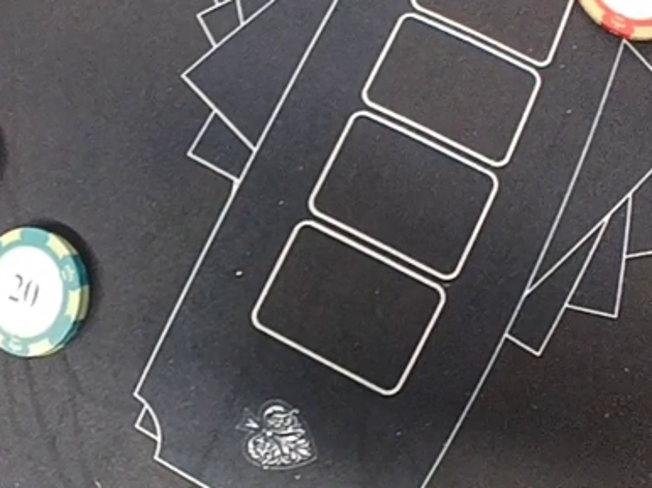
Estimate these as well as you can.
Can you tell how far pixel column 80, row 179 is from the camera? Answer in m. 0.167 metres or so.
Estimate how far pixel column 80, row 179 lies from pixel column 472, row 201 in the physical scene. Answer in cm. My estimate is 11.7 centimetres.
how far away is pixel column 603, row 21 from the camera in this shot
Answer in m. 0.159 metres, roughly.
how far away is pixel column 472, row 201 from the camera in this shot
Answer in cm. 15.9 centimetres, roughly.
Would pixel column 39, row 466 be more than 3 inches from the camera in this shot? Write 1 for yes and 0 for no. 1
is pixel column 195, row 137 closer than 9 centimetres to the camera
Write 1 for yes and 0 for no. 0
